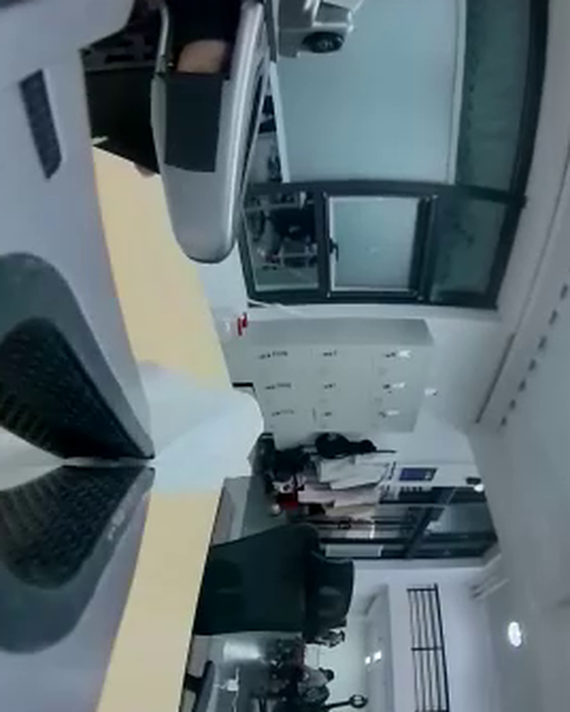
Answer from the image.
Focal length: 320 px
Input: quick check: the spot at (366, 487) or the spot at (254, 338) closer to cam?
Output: the spot at (254, 338)
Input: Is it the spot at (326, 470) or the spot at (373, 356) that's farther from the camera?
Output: the spot at (326, 470)
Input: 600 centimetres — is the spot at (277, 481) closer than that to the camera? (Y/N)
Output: Y
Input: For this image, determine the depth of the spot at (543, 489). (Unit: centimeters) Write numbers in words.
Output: two hundred centimetres
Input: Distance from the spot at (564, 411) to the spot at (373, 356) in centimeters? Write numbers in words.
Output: one hundred fifty-three centimetres
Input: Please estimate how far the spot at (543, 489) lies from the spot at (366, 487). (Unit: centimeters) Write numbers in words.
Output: one hundred eighty-two centimetres
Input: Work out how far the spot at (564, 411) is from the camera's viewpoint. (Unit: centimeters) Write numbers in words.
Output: one hundred ninety-three centimetres
